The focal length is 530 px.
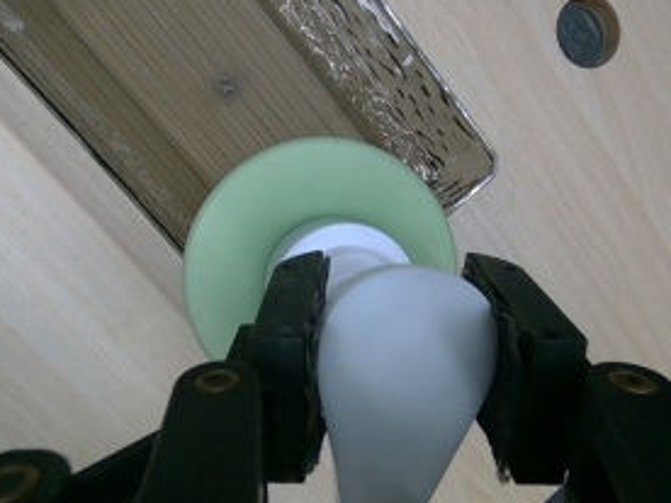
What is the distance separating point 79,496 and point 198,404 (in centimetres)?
1.7

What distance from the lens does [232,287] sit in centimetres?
16.3

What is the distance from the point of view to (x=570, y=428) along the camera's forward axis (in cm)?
7.5

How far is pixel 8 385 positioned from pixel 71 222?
103mm

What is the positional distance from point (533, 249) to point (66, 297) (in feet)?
0.990

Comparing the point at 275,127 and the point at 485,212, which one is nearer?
the point at 275,127

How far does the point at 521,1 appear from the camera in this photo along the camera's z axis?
0.351 m

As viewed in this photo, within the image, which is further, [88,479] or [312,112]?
[312,112]

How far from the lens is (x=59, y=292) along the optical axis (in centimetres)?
31.3

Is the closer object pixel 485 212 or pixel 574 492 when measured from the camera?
pixel 574 492

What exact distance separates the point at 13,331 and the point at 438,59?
1.015 ft

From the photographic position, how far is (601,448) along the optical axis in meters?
0.061

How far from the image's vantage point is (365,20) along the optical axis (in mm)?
286

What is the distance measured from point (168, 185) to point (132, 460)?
269mm

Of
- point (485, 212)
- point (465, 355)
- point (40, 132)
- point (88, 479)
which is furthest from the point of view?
point (485, 212)

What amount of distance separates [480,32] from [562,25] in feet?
0.208

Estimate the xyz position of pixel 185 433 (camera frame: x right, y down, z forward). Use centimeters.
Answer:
(-1.7, 2.1, 6.1)

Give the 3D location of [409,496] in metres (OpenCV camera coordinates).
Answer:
(0.013, 0.042, 0.089)

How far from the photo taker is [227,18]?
319 millimetres

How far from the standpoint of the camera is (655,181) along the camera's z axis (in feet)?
1.241

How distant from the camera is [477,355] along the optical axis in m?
0.089

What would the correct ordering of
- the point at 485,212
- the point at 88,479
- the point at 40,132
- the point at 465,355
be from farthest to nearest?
the point at 485,212 → the point at 40,132 → the point at 465,355 → the point at 88,479

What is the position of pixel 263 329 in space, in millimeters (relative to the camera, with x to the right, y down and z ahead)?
(-11, 12, 79)
